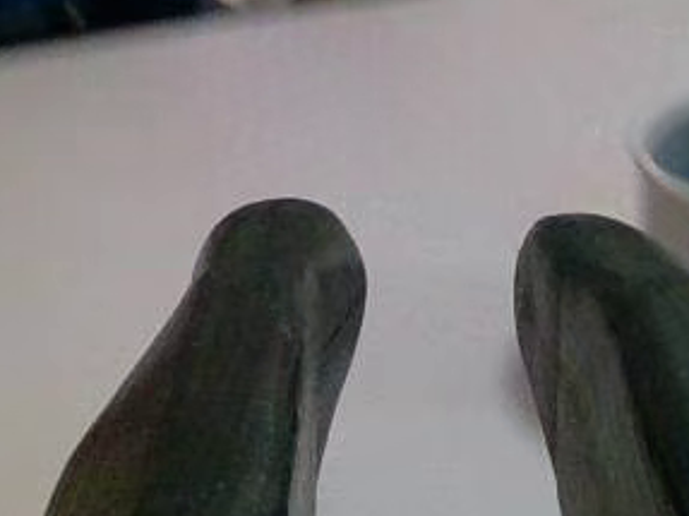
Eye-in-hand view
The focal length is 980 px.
Q1. Depth reading at the surface at (217, 447) in mm?
A1. 64 mm

Q2. Depth reading at the surface at (219, 471) in mm?
A2. 62 mm

Q3. Depth reading at the surface at (224, 306) in mm?
A3. 77 mm

Q4. Depth reading at the surface at (106, 483) in mm?
A4. 64 mm

Q5. Depth reading at the surface at (301, 272) in mm?
A5. 82 mm

